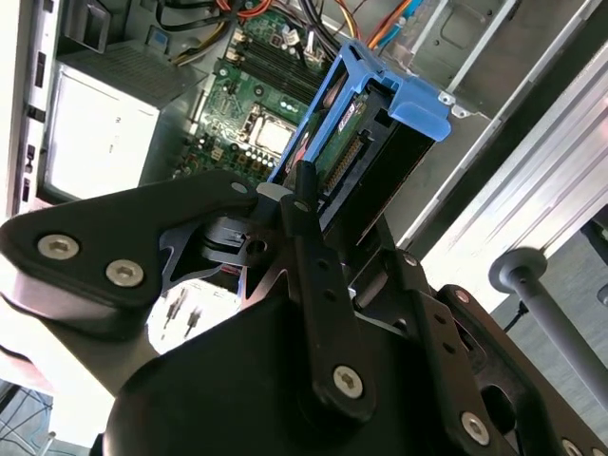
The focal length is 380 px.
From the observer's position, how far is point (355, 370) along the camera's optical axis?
2.64 inches

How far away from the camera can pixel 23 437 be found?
2.316m

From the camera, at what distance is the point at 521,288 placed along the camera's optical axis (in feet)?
1.719

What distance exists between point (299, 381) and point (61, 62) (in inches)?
12.57

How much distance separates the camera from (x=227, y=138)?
45.2 cm

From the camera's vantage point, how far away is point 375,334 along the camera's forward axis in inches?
3.45

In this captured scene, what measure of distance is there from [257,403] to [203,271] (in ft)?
0.170

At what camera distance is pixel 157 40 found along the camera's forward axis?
406 mm

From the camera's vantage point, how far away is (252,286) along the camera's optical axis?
11.1 cm

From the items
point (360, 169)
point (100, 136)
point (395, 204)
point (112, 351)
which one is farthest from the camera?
point (395, 204)

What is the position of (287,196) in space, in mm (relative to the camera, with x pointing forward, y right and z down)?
(119, -5, -9)

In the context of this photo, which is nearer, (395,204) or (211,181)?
(211,181)

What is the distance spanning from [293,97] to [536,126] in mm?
294

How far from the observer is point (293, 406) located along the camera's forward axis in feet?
0.208

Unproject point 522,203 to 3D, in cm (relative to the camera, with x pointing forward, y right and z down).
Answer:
(49.9, 29.3, -2.9)

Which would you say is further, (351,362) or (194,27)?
(194,27)

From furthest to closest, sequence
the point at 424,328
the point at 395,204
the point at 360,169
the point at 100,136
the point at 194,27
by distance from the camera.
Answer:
1. the point at 395,204
2. the point at 194,27
3. the point at 100,136
4. the point at 360,169
5. the point at 424,328

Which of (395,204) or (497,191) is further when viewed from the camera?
(497,191)

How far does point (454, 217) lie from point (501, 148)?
65mm

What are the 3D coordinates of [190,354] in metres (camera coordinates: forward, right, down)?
(0.063, -0.019, 0.022)

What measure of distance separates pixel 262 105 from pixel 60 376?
1.307 ft

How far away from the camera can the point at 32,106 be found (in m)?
0.290

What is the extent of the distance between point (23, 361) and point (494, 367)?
112mm
